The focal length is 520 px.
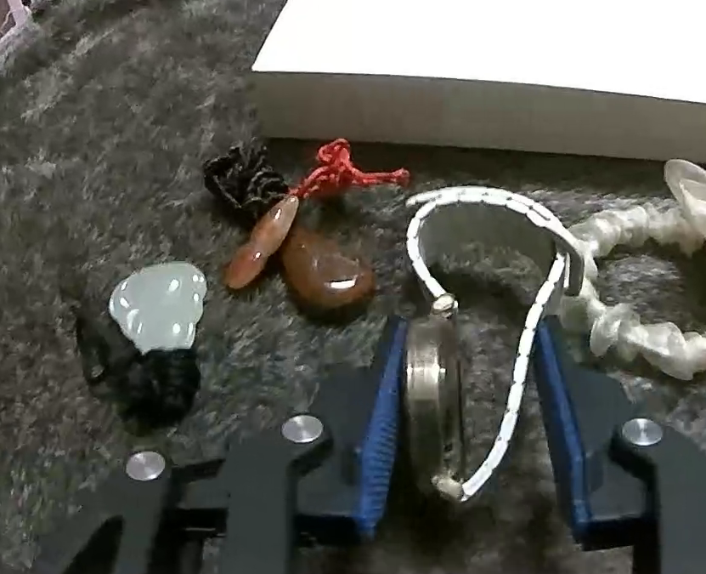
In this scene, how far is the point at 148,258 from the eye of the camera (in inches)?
6.93

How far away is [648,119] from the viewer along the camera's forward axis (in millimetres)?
164

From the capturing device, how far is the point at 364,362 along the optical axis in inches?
5.86

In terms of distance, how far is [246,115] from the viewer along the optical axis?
0.695ft

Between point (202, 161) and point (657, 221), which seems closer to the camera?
point (657, 221)

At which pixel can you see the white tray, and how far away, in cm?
(555,36), 22.8 cm

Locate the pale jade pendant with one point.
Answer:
(157, 306)

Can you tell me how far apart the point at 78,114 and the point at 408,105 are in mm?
167

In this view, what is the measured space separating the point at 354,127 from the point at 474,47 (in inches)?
3.31

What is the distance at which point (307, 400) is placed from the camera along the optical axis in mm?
145

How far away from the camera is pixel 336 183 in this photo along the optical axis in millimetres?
167

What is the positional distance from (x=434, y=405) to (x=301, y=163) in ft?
0.390

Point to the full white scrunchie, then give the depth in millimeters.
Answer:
(674, 292), 147 millimeters

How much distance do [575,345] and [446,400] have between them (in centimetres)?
6.0

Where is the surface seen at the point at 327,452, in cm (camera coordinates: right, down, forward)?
(-0.5, 2.7, 8.4)

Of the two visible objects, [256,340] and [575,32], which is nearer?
[256,340]

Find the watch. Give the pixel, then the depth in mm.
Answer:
(471, 334), 150 mm

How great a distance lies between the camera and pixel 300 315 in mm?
159

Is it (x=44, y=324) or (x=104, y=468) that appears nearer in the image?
(x=104, y=468)

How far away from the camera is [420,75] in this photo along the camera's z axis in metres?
0.167

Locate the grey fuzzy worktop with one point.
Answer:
[4, 190]

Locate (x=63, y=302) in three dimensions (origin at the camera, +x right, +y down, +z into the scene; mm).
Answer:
(-105, 9, 169)
